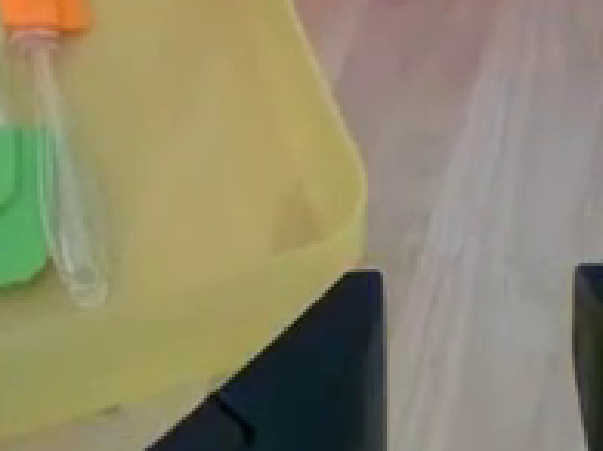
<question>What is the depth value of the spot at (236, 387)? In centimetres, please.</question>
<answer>7.9 cm</answer>
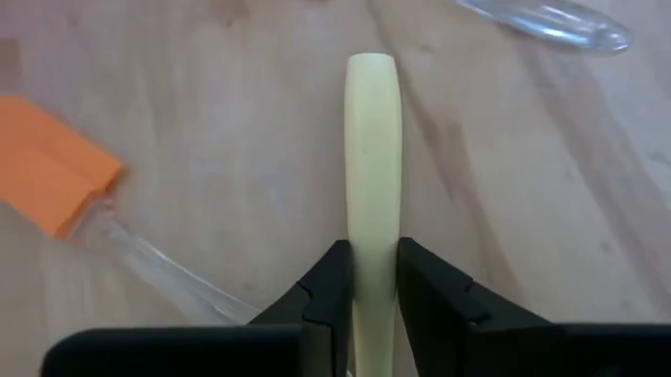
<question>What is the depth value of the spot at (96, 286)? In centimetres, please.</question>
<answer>11.2 cm</answer>
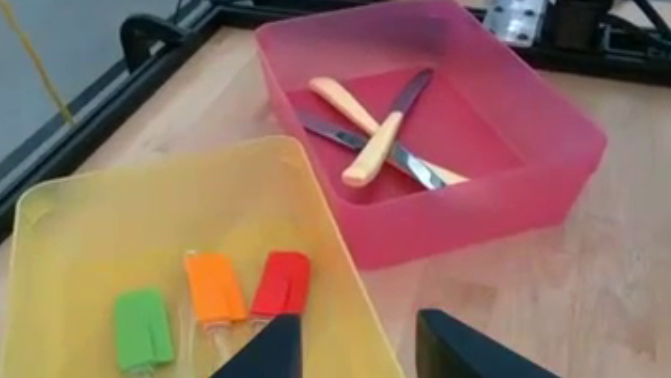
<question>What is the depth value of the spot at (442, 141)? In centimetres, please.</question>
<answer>54.0 cm</answer>
